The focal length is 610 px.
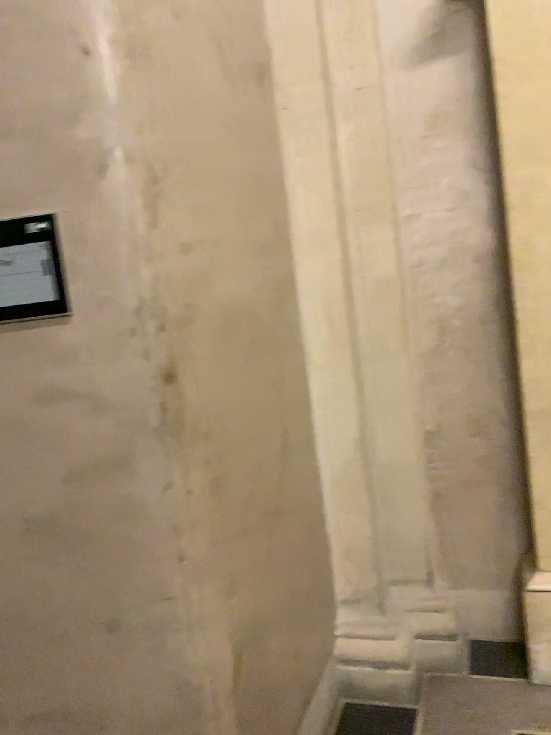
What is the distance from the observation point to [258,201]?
2041mm

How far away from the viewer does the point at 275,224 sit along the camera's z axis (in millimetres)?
2154

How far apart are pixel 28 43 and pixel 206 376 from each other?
0.81 metres

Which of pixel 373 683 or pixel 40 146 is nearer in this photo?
pixel 40 146

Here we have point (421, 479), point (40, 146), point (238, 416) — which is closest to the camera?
point (40, 146)

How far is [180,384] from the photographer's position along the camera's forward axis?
139 centimetres

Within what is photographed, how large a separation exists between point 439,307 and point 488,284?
20 cm

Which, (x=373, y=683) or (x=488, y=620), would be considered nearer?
(x=373, y=683)

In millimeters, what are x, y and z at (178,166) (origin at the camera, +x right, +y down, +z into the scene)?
(-231, -464, 1469)

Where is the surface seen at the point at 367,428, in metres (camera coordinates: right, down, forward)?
(0.36, 0.26, 2.36)

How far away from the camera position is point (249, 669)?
1593mm

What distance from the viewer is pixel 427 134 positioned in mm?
2357

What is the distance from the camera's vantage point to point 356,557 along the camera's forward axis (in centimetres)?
228

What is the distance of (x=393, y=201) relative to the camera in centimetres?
241

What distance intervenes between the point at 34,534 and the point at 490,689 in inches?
69.3

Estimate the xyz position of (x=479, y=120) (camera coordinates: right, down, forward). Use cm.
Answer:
(77, -89, 228)

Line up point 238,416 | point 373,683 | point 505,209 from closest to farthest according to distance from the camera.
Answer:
1. point 238,416
2. point 505,209
3. point 373,683

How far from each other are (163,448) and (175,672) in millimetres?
485

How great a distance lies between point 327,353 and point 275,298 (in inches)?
11.6

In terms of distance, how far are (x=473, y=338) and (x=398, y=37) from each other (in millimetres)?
1195

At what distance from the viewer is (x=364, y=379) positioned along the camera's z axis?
92.9 inches

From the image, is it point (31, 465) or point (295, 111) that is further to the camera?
point (295, 111)

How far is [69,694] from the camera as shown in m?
1.36
